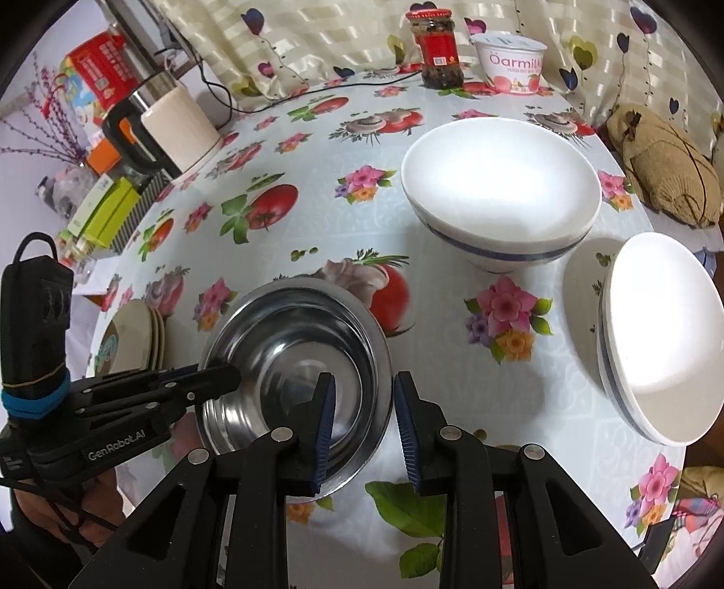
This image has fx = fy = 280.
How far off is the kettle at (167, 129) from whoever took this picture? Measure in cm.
Roughly 33.7 centimeters
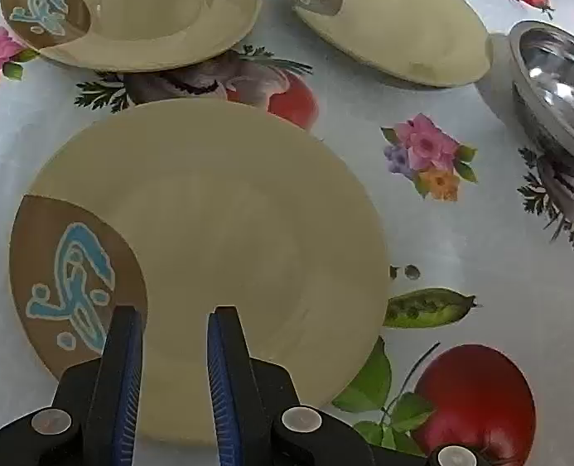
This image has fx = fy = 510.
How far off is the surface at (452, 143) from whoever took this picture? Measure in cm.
Roughly 27.4 centimeters
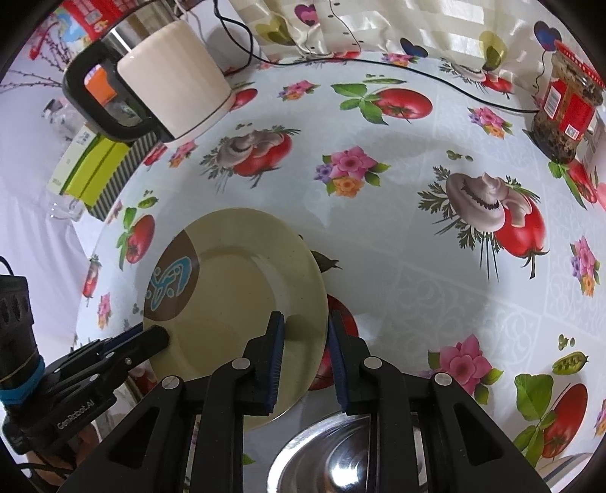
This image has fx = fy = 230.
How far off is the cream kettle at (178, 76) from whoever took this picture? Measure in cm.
Roughly 19.9 centimeters
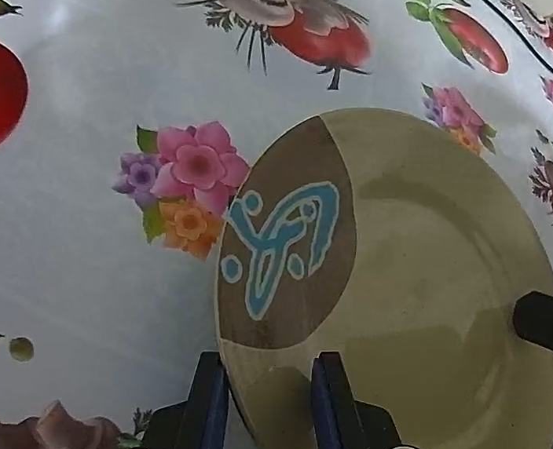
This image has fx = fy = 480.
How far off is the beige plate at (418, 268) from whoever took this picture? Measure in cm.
Roughly 16.6 centimeters
